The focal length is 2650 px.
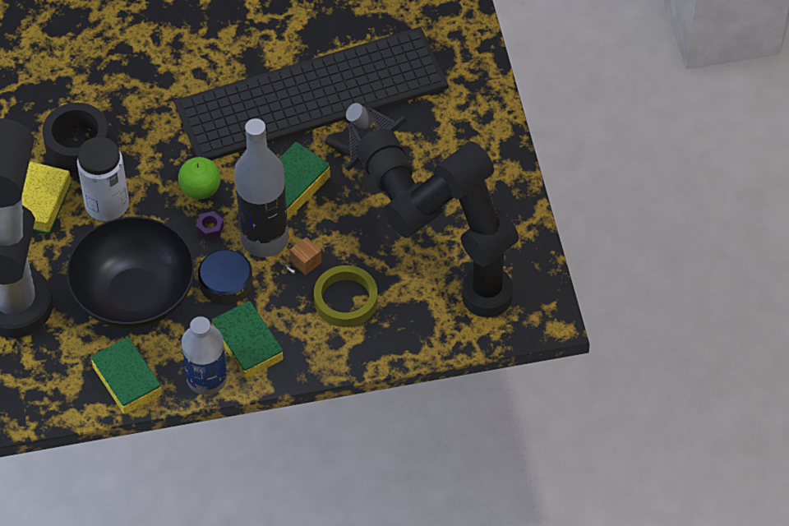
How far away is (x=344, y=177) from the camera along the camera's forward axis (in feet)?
14.083

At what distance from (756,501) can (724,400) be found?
21.1 cm

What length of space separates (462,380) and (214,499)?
1.659 ft

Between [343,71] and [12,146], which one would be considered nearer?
[12,146]

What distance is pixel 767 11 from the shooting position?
5113 millimetres

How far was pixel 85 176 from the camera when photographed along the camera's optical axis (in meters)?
4.147

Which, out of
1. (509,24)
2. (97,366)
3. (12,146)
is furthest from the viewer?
(509,24)

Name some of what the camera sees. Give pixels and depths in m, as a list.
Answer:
- bowl [131,272]: 4.191 m
- bottle [260,195]: 4.063 m

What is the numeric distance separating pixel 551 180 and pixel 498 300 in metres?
0.994

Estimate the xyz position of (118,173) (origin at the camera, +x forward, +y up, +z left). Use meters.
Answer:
(4.160, 0.140, 0.433)

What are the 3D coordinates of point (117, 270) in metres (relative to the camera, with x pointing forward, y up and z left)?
(4.192, -0.012, 0.438)

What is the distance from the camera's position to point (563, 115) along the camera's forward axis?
5165mm

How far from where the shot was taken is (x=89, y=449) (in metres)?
4.769

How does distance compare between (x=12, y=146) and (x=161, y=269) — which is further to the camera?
(x=161, y=269)

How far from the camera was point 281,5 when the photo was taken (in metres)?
4.485

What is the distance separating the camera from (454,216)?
4.250 meters

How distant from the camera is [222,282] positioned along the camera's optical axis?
4143 millimetres

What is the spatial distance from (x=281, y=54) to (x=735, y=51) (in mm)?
1159
